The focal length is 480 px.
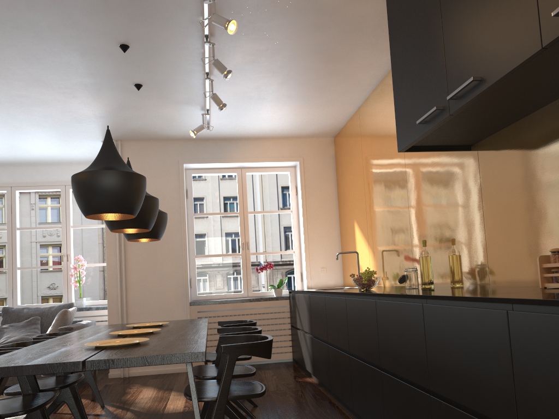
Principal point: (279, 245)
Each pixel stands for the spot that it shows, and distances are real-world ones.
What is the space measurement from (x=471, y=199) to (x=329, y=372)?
72.2 inches

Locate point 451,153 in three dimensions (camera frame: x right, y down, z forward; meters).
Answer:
(1.16, -0.62, 3.24)

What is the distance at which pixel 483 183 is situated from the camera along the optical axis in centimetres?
288

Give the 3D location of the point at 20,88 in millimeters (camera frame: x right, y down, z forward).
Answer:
(-2244, -1366, 4181)

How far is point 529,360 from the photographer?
4.76ft

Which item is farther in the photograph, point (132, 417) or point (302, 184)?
point (302, 184)

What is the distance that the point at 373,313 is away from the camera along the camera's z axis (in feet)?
9.30

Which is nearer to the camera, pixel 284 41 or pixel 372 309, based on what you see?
pixel 372 309

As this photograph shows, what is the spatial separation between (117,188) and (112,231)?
956 mm

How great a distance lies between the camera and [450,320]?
6.31ft

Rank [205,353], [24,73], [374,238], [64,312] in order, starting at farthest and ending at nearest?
1. [64,312]
2. [374,238]
3. [24,73]
4. [205,353]

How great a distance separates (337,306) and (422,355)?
57.6 inches

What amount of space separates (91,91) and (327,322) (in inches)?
115

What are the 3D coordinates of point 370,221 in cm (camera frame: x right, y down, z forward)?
(93, -25, 493)

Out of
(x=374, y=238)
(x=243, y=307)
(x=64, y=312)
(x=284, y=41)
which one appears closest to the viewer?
(x=284, y=41)

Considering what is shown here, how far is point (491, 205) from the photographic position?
2.82 meters

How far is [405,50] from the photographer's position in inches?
109

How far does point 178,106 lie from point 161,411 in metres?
2.88

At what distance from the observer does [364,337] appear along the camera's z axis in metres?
3.02

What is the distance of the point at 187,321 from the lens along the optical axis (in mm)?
4445

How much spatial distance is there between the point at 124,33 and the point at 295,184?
3270mm

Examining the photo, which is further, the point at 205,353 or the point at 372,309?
the point at 372,309

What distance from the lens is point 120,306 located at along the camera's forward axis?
5603mm
